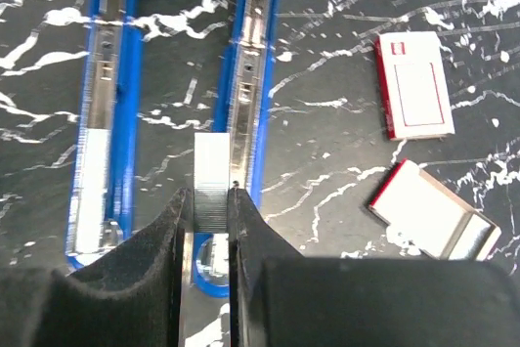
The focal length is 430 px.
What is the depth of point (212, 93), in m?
0.271
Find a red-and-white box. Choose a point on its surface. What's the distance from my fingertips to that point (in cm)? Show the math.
Where the fingertips would meet: pixel (210, 197), depth ≈ 14.9 cm
Red-and-white box: pixel (410, 57), depth ≈ 27.3 cm
Forward = object depth − fingertip depth = 27.3 − 14.9 = 12.4 cm
Right of the fingertips ≈ 12.2 cm
Down from the fingertips ≈ -7.6 cm
Straight-line distance = √(forward² + right² + down²) = √(12.4² + 12.2² + (-7.6)²) = 19.0 cm
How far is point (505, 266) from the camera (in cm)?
26.2
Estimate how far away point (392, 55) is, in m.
0.273
